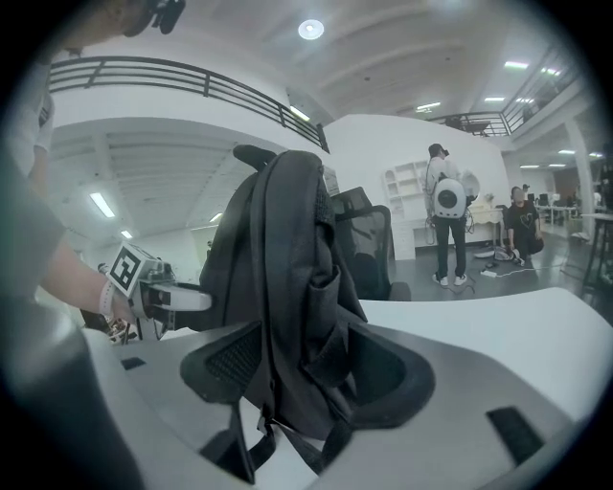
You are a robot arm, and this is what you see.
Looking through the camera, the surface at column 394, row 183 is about 8.7 feet away.
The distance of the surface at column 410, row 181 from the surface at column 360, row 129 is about 5.7 feet.
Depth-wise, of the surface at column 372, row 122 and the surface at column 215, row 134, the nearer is the surface at column 215, row 134.
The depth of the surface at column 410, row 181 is 8.0 feet.
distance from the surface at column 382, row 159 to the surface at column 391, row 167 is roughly 0.9 feet
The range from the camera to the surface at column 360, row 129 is 9.1 feet.
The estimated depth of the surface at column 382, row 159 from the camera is 8.8 feet.
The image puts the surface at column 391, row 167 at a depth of 8.6 feet.
